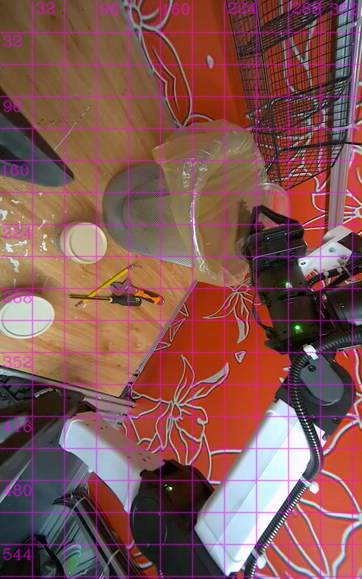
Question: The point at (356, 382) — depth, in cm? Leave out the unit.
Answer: 53.7

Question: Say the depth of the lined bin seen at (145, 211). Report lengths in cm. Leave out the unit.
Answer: 41.9

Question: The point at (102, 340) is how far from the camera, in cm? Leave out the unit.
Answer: 60.2

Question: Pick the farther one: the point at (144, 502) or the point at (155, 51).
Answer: point at (155, 51)

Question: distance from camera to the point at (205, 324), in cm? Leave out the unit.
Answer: 82.4

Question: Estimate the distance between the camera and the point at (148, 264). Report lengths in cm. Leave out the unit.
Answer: 65.9

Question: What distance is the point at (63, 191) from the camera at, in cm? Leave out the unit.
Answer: 44.8

